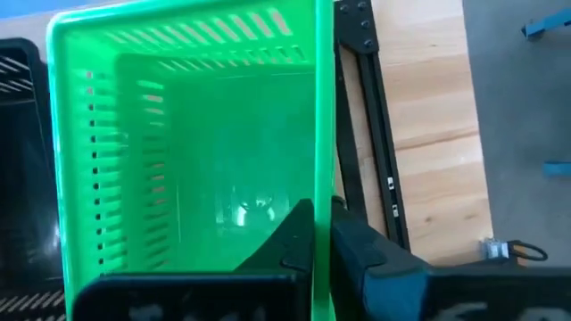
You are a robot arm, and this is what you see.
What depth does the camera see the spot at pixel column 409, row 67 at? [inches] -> 14 in
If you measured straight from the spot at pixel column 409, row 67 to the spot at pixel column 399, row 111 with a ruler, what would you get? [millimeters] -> 55 mm
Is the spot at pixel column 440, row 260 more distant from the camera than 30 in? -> No
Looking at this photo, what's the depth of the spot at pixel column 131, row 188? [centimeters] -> 15 cm
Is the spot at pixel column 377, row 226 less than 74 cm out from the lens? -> Yes
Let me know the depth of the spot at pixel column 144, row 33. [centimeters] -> 12 cm
